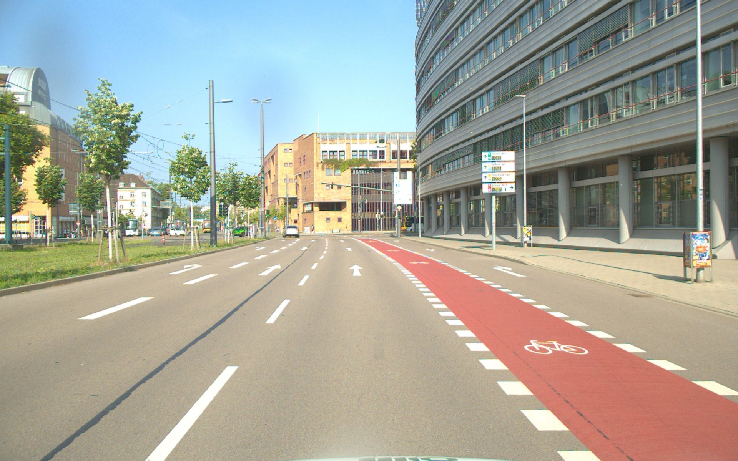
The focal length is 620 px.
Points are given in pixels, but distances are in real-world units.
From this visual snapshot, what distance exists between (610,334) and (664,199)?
2060cm

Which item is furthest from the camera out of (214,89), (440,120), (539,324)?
(440,120)

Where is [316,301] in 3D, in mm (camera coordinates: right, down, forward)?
(-1141, 1396, 12111)

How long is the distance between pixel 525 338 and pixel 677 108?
19.4m

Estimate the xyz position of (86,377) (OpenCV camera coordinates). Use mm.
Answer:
(-2805, 1401, 6038)

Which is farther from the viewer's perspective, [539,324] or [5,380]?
[539,324]

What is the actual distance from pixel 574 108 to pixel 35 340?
30039 millimetres

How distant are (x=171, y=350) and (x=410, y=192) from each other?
7014 centimetres

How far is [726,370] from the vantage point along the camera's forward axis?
6.67m

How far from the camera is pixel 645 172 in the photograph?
28.1m

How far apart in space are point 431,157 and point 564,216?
2933cm

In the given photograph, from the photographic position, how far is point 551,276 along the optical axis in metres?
18.2

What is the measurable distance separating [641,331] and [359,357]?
15.0ft

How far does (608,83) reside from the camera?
2891 cm

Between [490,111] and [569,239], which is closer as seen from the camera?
[569,239]

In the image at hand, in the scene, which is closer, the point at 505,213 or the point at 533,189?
the point at 533,189

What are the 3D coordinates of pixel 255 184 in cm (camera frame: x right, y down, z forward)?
(-1091, -365, 5642)

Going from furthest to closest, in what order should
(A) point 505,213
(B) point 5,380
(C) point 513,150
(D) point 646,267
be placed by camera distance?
(A) point 505,213 → (C) point 513,150 → (D) point 646,267 → (B) point 5,380

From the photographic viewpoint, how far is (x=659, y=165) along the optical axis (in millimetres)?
27416

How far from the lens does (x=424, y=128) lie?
66078 millimetres

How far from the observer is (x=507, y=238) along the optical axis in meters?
42.1

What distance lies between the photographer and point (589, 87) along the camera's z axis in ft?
101

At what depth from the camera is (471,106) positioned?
1890 inches
